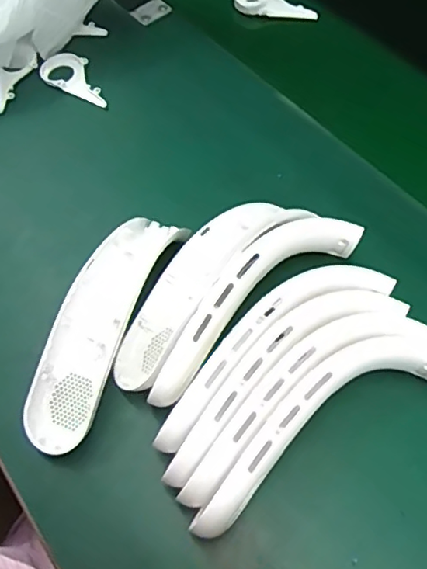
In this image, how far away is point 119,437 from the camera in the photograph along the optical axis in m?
0.412

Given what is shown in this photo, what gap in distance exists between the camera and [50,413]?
419mm

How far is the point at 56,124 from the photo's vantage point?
0.555m

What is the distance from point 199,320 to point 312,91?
1.140 feet

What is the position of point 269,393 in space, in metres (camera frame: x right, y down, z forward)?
(0.035, 0.070, 0.380)

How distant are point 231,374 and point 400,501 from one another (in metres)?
0.137

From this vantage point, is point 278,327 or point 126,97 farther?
point 126,97

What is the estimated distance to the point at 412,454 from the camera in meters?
0.406

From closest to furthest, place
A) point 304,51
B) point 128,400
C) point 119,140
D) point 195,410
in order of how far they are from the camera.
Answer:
point 195,410
point 128,400
point 119,140
point 304,51

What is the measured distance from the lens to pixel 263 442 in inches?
14.37

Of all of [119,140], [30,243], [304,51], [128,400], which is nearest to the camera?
[128,400]

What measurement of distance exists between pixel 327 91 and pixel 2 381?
0.448 meters

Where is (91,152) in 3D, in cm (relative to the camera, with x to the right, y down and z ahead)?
(-11.8, -12.8, 53.8)

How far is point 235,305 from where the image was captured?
1.369 feet

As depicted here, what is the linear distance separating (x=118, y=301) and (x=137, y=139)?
182mm

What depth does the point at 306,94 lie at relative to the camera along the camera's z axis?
62.5cm

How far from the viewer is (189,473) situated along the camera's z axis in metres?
0.360

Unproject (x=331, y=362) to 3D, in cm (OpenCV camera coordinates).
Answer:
(7.7, 5.1, 38.7)

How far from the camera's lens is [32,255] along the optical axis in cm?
48.4

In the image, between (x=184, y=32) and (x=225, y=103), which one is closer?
(x=225, y=103)

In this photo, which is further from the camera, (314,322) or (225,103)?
(225,103)

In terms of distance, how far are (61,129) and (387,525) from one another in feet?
1.435

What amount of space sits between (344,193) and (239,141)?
0.365 feet
